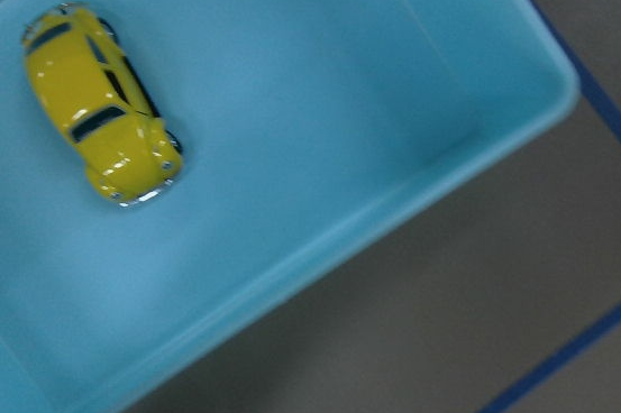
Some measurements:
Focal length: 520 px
Measured across, the yellow beetle toy car comes to 4.9 cm.
The length of the yellow beetle toy car is about 11.4 cm.
